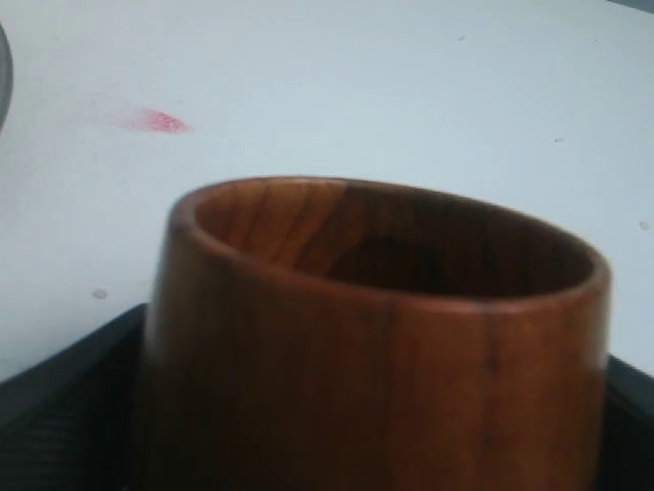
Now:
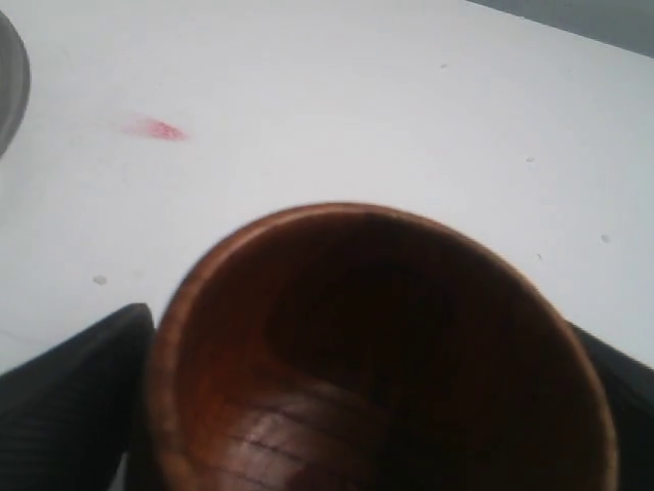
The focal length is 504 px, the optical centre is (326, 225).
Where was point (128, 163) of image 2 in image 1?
[127, 160]
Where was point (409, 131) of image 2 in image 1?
[427, 113]
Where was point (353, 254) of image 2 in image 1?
moved
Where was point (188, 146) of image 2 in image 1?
[190, 138]
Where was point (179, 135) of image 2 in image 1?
[181, 127]
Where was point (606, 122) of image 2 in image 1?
[637, 95]
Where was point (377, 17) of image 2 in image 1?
out of view
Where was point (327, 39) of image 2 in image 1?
[336, 14]
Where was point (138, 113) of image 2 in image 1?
[137, 103]
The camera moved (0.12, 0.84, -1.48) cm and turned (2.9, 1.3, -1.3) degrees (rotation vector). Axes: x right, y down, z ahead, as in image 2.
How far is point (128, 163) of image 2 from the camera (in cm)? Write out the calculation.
In image 1: (127, 160)
Lens distortion: small
With the camera's turn undone = (127, 160) rotated by (-2.9, -1.3, 1.3) degrees = (116, 181)
Shift in y = 181 − 163 = 18 px
Pixels from centre = 181 − 225 = -44 px
Depth = (focal length × move down − pixels from centre × move ahead) ÷ shift = (504 × 0.84 − (-44) × (-1.48)) ÷ 18 = (423.36 − 65.12) ÷ 18 = 358.24 ÷ 18 = 19.9 cm
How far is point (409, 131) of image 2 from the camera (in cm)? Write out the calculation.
In image 1: (427, 113)
Lens distortion: small
With the camera's turn undone = (427, 113) rotated by (-2.9, -1.3, 1.3) degrees = (416, 142)
Shift in y = 142 − 131 = 11 px
Pixels from centre = 142 − 225 = -83 px
Depth = (focal length × move down − pixels from centre × move ahead) ÷ shift = (504 × 0.84 − (-83) × (-1.48)) ÷ 11 = (423.36 − 122.84) ÷ 11 = 300.52 ÷ 11 = 27.3 cm
